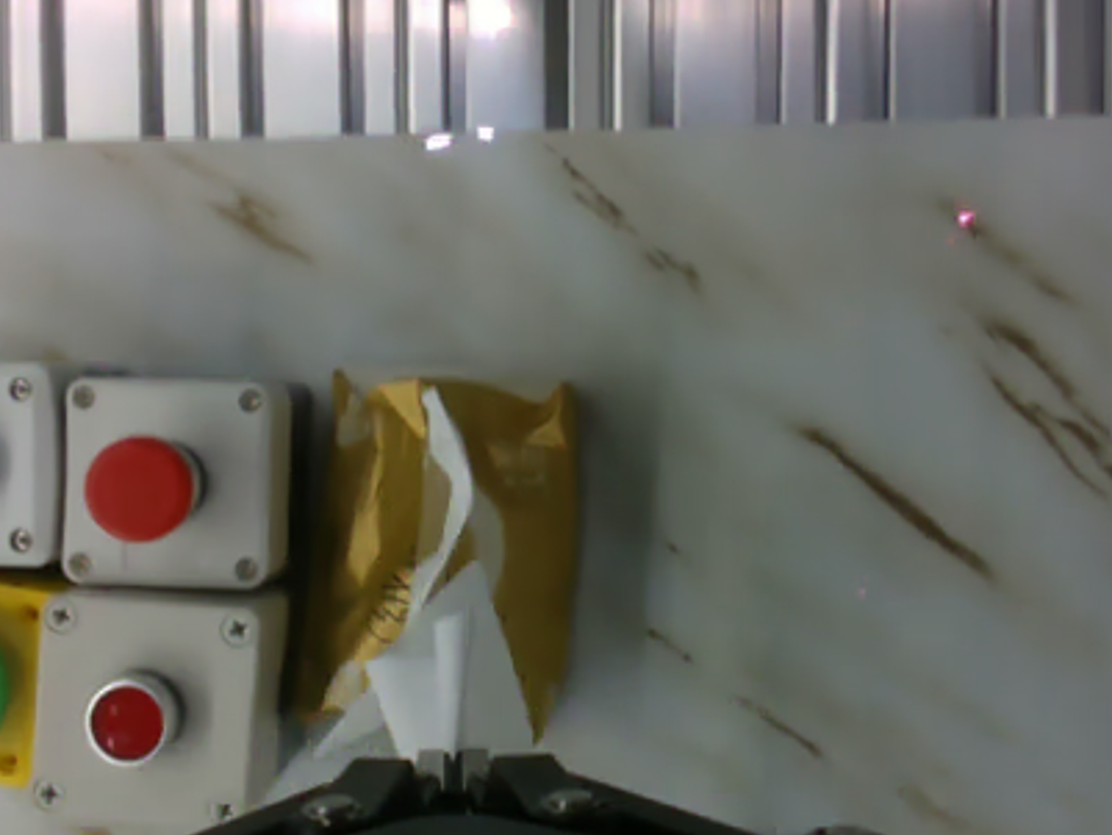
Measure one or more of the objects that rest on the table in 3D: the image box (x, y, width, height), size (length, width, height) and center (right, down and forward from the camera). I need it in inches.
- gold tissue packet: [294, 372, 283, 369], [4.7, 3.7, 2.7], [-1.6, 1.8, 17.6] in

